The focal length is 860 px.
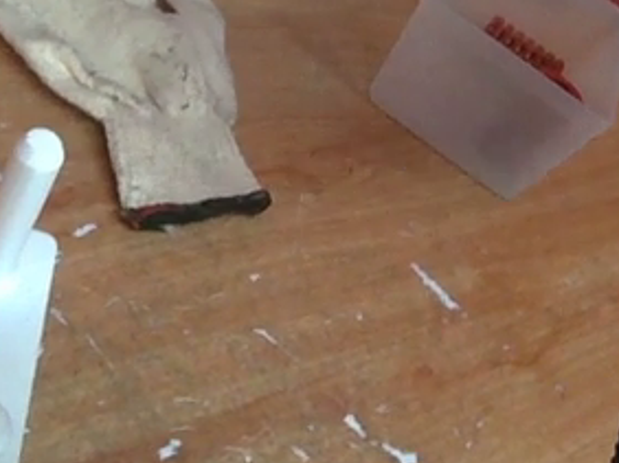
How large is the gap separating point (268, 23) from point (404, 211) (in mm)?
128

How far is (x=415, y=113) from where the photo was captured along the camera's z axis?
0.44 m

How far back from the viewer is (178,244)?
0.33 meters

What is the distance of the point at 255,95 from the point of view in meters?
0.41

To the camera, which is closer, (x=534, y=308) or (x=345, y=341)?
(x=345, y=341)

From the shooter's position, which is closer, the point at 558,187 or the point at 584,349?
the point at 584,349

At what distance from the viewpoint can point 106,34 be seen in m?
0.36

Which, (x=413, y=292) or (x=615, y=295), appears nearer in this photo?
(x=413, y=292)

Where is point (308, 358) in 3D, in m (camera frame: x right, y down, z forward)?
(-0.001, 0.046, 0.324)

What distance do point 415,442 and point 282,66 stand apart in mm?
199

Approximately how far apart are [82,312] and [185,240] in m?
0.06

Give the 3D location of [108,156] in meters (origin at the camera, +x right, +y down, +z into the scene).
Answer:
(-0.080, -0.030, 0.335)

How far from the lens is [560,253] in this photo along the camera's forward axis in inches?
17.78

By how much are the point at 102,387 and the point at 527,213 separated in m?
0.26

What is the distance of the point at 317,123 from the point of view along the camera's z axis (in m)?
0.42

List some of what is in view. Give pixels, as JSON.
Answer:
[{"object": "small clear bin", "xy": [494, 55]}]

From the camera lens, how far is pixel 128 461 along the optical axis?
0.865ft

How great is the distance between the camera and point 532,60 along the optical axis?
1.696ft
